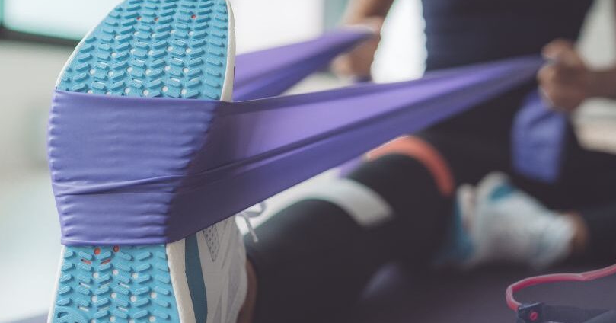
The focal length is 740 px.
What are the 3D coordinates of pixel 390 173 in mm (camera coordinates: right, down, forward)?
(103, 15, 917)

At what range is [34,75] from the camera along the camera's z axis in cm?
247

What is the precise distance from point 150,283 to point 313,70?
427 millimetres

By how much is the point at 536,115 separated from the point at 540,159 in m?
0.07

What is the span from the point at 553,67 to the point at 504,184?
182 mm

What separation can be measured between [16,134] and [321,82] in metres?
2.06

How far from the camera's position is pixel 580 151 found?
1.09m

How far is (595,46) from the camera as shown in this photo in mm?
3187

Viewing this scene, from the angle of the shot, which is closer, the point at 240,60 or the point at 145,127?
the point at 145,127

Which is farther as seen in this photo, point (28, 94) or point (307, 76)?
point (28, 94)

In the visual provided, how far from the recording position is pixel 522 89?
1163mm

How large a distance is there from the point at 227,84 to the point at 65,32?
7.76 feet

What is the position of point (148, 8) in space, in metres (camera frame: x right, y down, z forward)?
(-0.12, -0.11, 0.54)

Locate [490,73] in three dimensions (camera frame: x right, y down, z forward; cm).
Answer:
(21, -10, 84)

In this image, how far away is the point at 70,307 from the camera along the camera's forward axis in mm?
496

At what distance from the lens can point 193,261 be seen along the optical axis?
19.8 inches

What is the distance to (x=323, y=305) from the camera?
0.73 meters

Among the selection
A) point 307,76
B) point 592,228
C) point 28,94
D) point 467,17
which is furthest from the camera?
point 28,94

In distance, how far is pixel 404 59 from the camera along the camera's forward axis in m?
3.99

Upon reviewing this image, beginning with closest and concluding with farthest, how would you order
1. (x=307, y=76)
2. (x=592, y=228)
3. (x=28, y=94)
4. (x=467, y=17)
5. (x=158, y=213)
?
(x=158, y=213), (x=307, y=76), (x=592, y=228), (x=467, y=17), (x=28, y=94)

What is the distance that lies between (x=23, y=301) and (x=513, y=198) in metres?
0.67

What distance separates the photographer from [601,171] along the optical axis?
112 cm

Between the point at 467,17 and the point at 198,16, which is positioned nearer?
the point at 198,16
